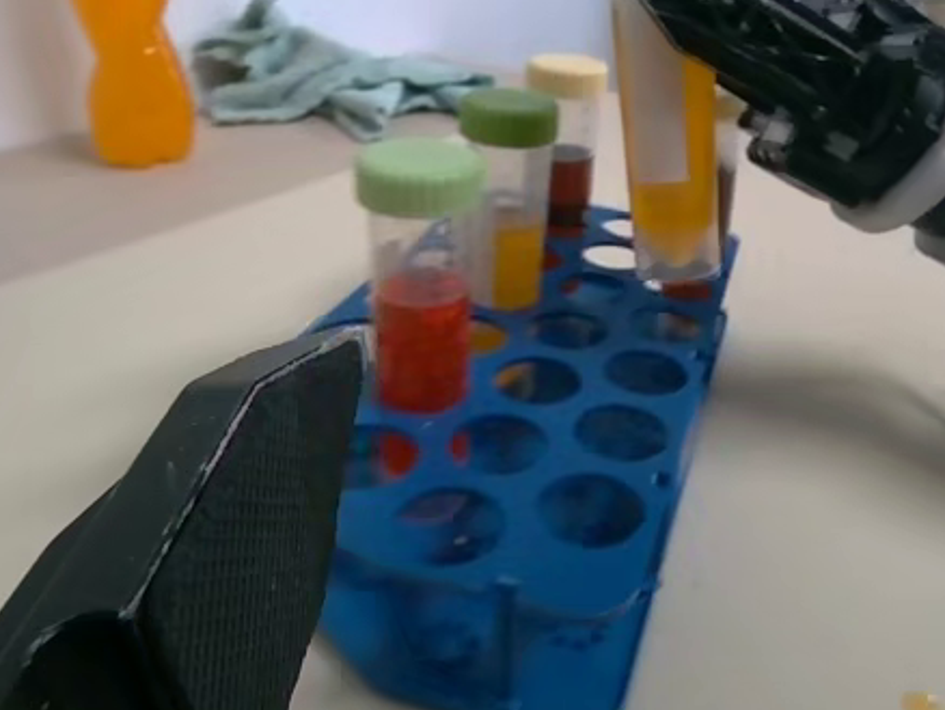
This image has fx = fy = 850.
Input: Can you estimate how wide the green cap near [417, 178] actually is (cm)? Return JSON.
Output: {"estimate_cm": 3.3}
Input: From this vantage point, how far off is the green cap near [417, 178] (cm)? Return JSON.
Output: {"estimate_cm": 21.6}
